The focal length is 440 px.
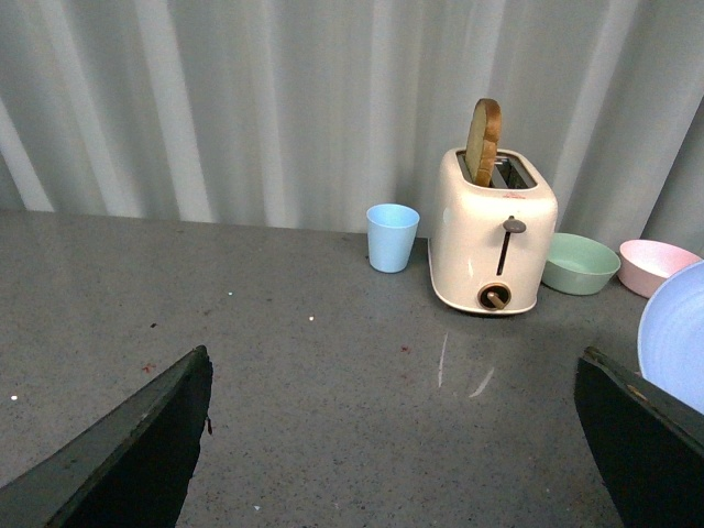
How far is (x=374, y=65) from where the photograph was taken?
607mm

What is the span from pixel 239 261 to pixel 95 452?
634 millimetres

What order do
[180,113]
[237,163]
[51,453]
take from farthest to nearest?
[237,163]
[180,113]
[51,453]

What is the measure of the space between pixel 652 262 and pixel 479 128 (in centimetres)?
38.1

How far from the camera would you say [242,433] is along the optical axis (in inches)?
16.14

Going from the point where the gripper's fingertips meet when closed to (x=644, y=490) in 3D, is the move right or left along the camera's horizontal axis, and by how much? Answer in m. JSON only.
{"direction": "right", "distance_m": 0.044}

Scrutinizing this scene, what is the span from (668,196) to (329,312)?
567 mm

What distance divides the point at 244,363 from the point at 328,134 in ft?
1.301

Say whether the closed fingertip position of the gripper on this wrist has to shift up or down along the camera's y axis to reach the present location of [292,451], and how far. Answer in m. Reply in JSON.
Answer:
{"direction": "down", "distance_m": 0.142}

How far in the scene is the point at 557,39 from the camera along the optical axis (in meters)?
0.600

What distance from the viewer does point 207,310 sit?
1.877 ft

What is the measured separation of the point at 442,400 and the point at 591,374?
377 mm

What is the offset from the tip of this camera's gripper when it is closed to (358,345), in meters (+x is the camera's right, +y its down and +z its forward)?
(-0.001, 0.068, 0.417)

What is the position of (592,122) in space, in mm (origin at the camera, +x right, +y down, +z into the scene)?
(348, -214, 629)

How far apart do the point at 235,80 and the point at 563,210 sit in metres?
0.561

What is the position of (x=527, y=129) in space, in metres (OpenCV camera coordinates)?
(0.273, -0.219, 0.678)

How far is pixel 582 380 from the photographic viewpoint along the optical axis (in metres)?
0.096

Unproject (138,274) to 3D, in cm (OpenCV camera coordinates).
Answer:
(-31.4, 0.6, 64.2)

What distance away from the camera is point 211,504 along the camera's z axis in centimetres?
35.2

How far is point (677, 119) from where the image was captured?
1.951 feet

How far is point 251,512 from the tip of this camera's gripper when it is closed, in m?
0.312

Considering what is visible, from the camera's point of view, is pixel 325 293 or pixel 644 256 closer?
pixel 325 293

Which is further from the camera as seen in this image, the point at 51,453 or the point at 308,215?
the point at 308,215

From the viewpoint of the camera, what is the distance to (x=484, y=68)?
61.3cm

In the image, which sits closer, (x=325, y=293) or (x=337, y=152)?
(x=325, y=293)

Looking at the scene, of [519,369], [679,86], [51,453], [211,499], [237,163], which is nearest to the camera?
[211,499]

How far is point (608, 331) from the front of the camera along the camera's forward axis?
1.822 ft
